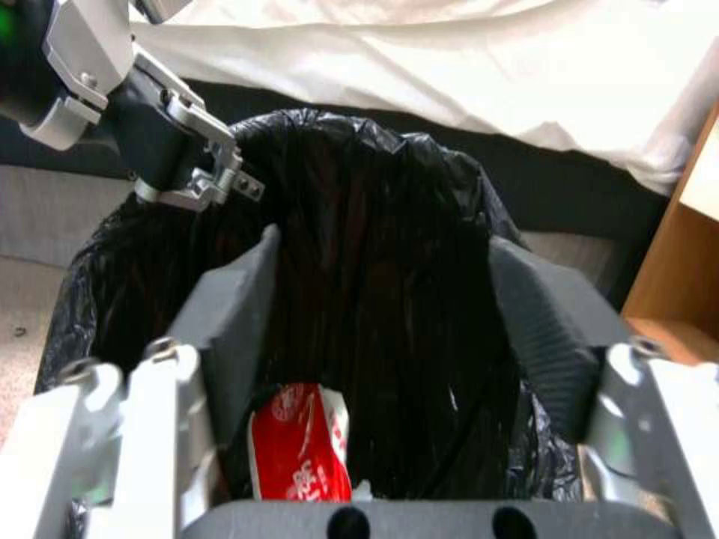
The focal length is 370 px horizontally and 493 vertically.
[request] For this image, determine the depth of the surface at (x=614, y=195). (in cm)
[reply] 72.5 cm.
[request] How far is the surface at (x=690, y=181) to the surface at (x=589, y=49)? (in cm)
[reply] 30.0 cm.
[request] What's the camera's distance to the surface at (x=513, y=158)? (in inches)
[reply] 25.3 in.
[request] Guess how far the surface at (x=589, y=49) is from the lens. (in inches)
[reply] 22.6 in.
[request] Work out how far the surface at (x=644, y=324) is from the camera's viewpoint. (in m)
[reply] 0.781 m.
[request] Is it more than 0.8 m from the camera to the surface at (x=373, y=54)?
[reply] No.
